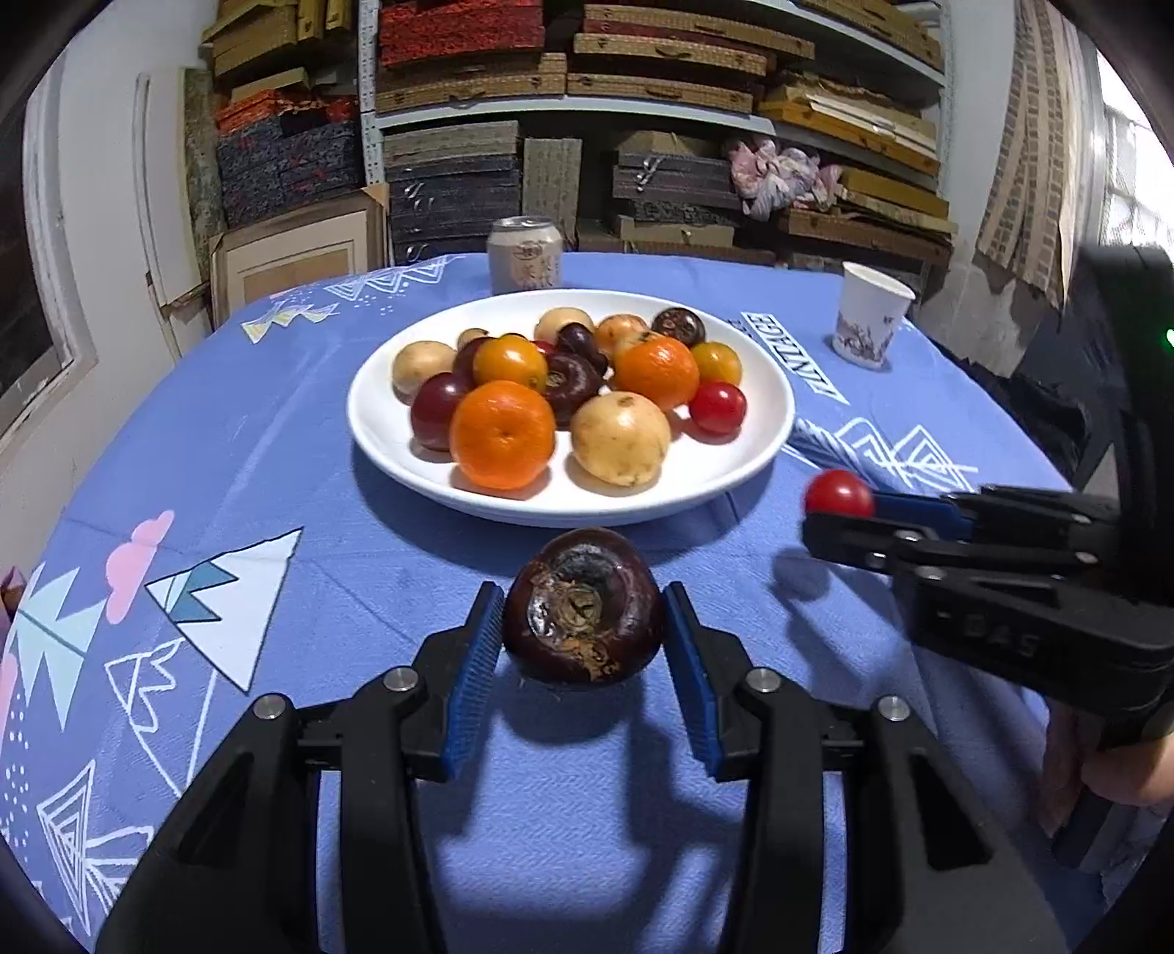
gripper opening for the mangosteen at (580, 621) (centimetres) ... 4.1
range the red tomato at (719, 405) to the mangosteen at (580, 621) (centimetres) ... 15.7
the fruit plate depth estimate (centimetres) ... 23.7
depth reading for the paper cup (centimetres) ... 30.5
